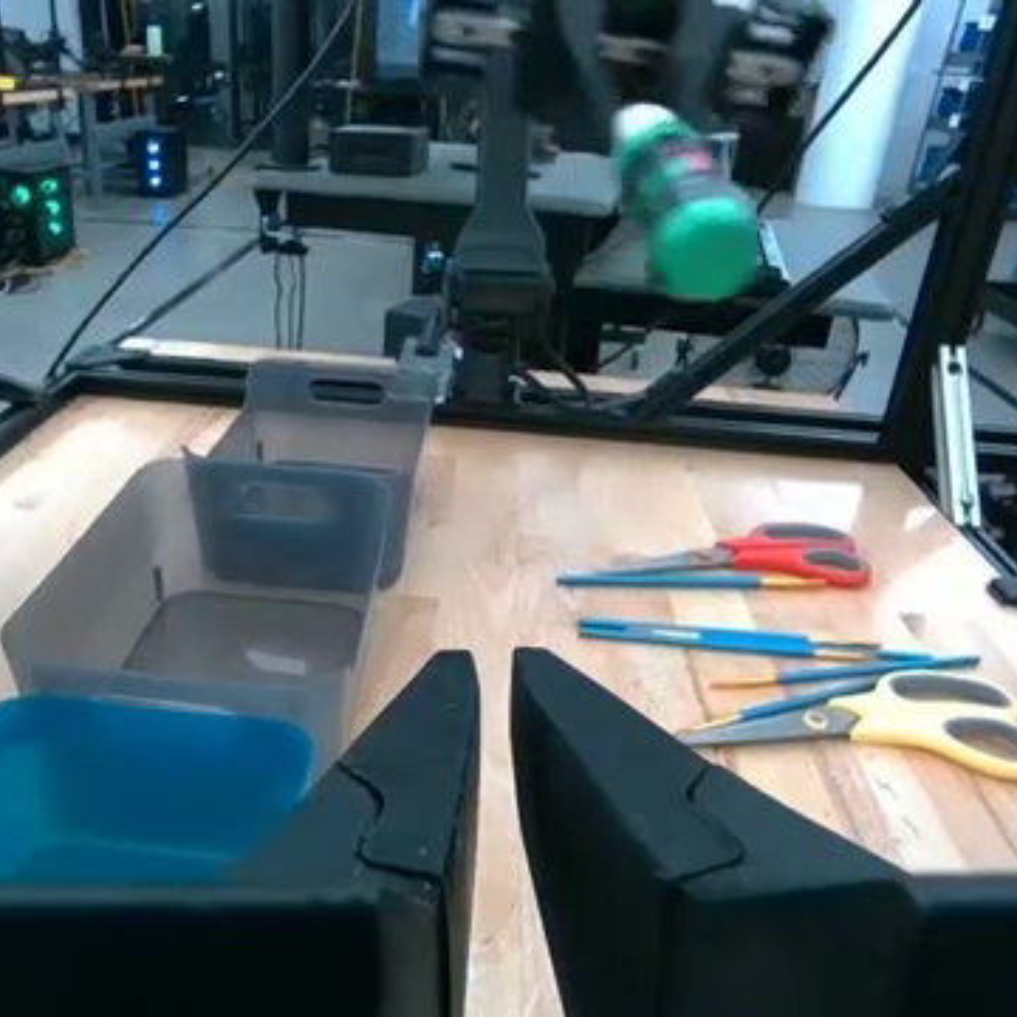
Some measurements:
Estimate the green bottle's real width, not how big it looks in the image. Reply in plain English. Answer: To grasp the green bottle, the gripper must open about 0.031 meters.
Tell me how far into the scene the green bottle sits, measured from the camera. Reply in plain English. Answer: Along the camera's viewing axis, the green bottle is 0.300 meters out.
